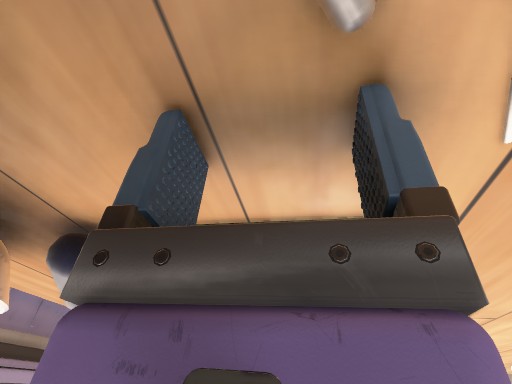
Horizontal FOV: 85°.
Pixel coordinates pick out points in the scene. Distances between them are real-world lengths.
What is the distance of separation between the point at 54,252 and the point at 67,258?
0.035 ft

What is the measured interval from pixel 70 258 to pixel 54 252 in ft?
0.04

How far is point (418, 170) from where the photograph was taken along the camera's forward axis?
0.255 ft

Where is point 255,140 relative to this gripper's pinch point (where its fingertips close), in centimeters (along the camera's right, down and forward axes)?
(-0.7, 0.2, 0.7)

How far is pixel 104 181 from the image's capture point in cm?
17.2

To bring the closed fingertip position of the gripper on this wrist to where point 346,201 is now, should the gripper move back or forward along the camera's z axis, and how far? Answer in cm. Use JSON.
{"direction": "forward", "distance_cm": 4.4}

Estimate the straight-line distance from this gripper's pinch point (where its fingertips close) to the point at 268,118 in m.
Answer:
0.007

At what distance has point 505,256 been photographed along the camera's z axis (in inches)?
8.66

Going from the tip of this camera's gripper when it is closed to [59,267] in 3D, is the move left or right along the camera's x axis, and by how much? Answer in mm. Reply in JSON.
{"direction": "left", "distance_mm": 149}

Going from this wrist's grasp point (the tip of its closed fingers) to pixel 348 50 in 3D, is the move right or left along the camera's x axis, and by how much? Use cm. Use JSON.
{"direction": "right", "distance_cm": 2.5}

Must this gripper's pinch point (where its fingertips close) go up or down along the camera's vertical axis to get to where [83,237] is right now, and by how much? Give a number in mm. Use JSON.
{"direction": "down", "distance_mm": 63}

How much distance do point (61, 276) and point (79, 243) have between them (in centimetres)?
2.7

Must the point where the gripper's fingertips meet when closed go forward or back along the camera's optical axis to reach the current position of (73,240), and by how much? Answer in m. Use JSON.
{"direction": "forward", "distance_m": 0.079}

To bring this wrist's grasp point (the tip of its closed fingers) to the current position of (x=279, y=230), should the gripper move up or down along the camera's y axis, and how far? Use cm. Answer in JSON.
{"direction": "down", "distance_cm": 3.7}

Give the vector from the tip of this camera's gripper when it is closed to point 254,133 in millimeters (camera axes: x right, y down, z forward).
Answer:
(-8, 0, 3)

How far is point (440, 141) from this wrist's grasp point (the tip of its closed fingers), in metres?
0.08

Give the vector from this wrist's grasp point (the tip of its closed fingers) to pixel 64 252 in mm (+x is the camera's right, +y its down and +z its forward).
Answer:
(-146, 71, 73)

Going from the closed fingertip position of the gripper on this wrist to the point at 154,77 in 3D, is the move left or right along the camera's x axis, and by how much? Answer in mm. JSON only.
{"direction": "left", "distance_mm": 48}

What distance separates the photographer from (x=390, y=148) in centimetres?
8.4

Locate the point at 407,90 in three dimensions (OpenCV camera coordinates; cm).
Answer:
(5.9, -4.0, 10.8)
